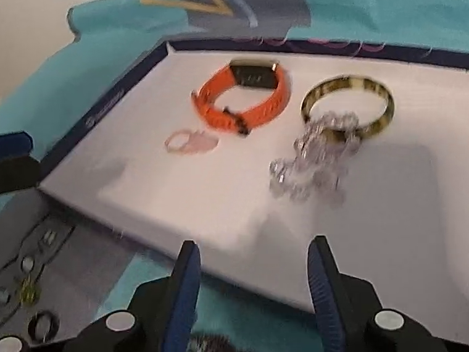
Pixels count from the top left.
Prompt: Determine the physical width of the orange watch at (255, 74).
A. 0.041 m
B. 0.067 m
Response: B.

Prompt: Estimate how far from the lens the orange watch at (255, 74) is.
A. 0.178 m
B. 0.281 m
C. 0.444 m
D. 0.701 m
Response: B.

